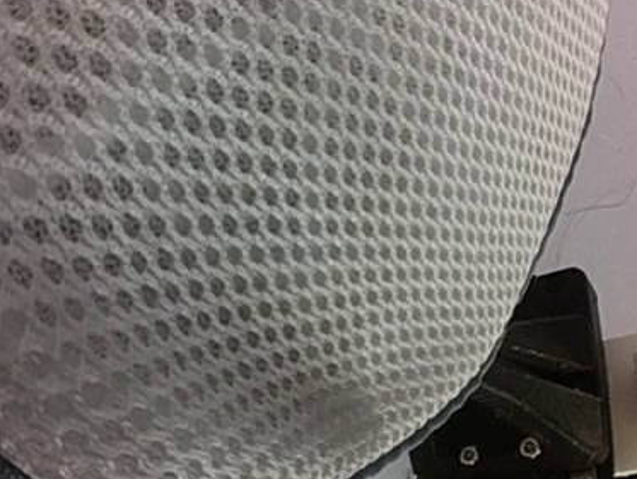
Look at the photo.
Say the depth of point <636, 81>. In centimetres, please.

Point <636, 81> sits about 67.5 centimetres away.

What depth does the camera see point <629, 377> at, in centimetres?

The camera is 17.6 centimetres from point <629, 377>.

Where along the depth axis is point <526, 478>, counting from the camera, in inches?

Estimated at 7.1 inches.

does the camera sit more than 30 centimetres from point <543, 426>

Nope.

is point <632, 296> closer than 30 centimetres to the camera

Nope.

